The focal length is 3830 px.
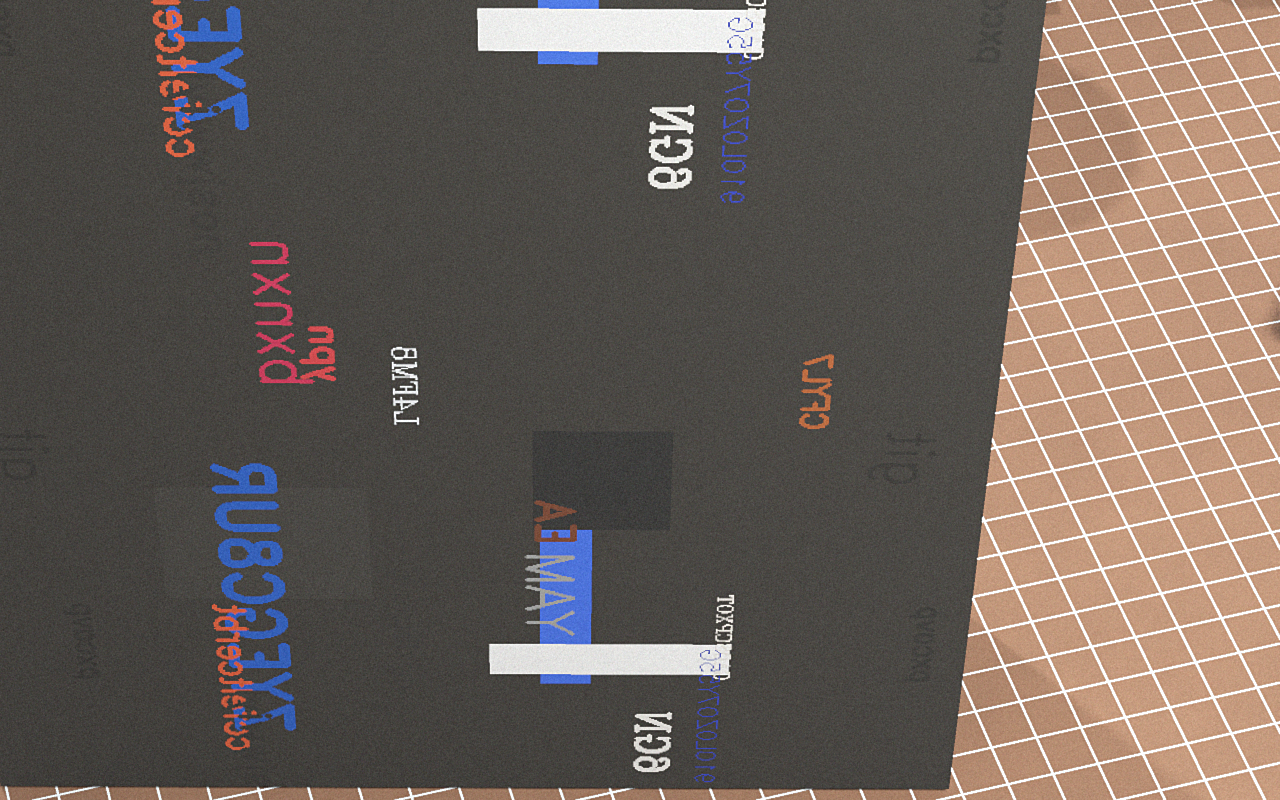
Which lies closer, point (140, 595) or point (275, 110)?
point (275, 110)

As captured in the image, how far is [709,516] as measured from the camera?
78.3cm

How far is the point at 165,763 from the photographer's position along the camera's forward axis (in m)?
0.842

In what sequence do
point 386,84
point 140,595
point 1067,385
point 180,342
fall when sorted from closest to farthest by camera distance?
point 386,84 < point 180,342 < point 140,595 < point 1067,385

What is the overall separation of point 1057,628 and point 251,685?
0.625 ft

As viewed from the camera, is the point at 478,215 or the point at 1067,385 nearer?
the point at 478,215

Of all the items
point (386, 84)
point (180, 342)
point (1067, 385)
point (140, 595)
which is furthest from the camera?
point (1067, 385)

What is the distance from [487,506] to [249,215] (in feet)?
0.305

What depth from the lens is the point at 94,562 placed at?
0.792 meters

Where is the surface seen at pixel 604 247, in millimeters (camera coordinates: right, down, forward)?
(-7, -29, 727)

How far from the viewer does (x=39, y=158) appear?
2.325 feet

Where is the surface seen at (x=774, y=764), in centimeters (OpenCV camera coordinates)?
(3.0, 8.0, 84.4)

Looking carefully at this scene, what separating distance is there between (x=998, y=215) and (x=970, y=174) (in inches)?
0.48

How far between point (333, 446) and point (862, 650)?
4.99 inches

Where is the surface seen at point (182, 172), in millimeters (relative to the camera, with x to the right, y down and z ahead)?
(-85, -42, 712)

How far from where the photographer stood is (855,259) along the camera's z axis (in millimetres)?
730

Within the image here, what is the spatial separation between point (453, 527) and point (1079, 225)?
25.3cm

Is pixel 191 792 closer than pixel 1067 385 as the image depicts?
Yes

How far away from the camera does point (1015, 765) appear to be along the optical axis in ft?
2.811

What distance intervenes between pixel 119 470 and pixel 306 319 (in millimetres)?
59

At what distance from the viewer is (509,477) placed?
774 millimetres

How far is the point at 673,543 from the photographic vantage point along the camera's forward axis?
0.789m

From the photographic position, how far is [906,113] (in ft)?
2.304
